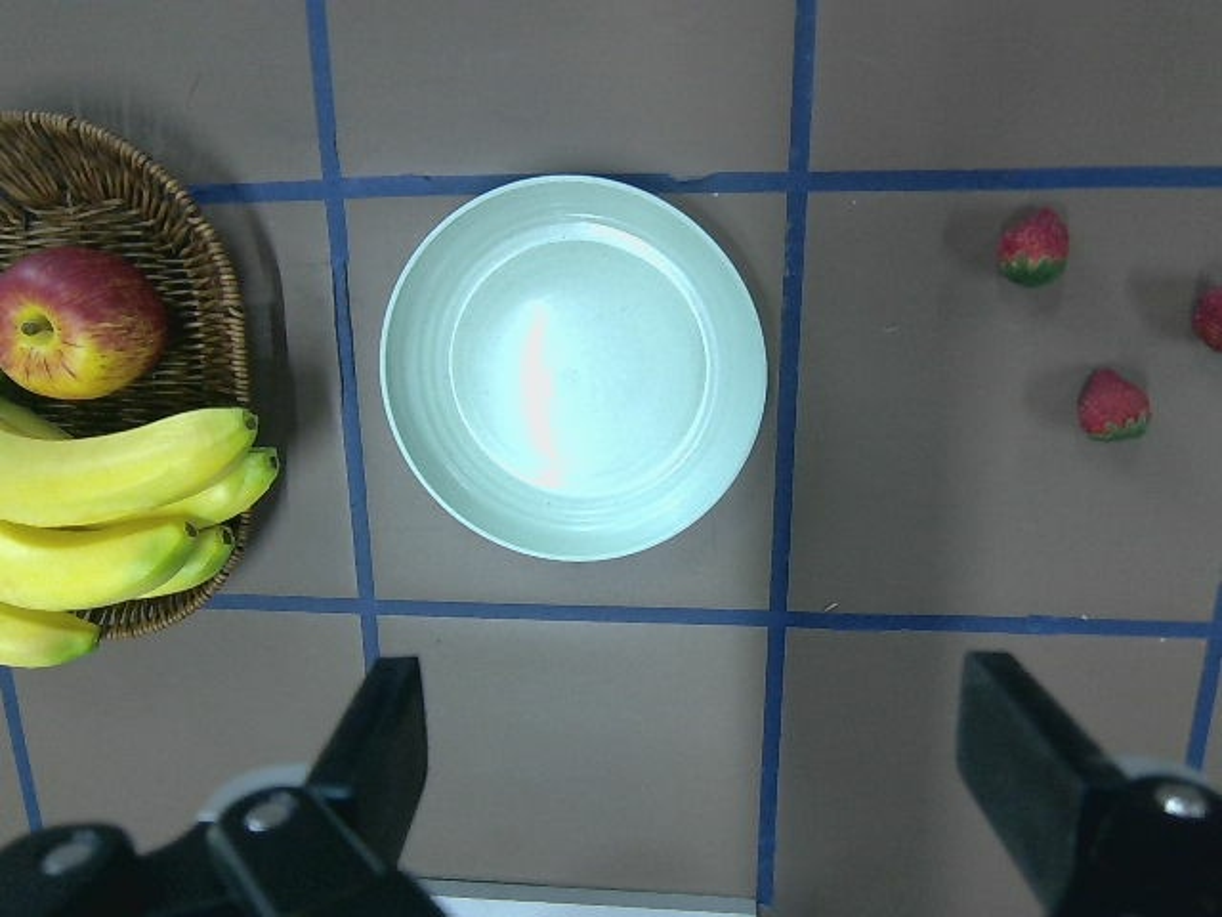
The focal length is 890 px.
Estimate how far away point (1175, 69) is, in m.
0.418
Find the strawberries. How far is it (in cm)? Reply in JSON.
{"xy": [1112, 402], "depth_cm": 43.7}
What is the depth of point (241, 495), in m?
0.449
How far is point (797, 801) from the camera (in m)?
0.536
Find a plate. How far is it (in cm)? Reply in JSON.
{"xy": [575, 365], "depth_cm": 47.2}
